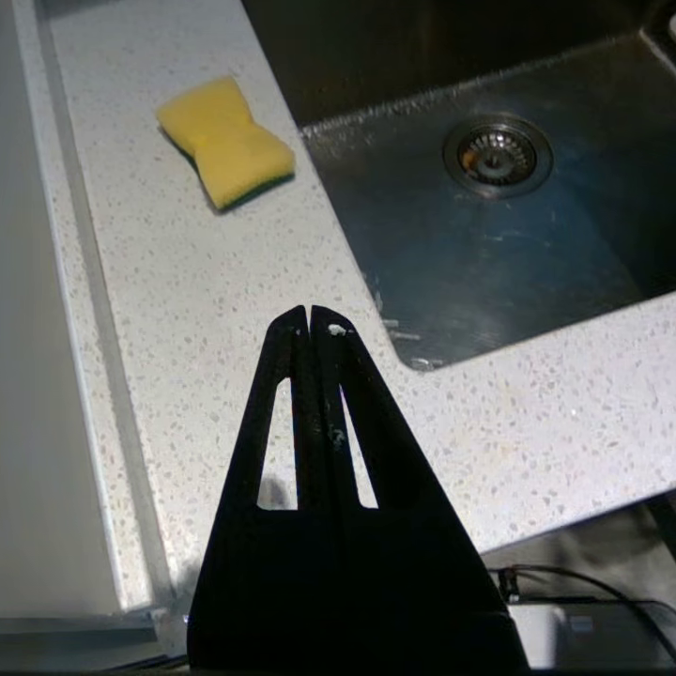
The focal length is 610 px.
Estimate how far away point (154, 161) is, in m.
0.421
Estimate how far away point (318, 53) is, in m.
0.632
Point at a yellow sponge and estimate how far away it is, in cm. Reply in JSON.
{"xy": [241, 156], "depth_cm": 38.6}
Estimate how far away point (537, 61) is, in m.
0.716
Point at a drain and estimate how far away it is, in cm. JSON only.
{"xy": [496, 148], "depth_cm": 67.8}
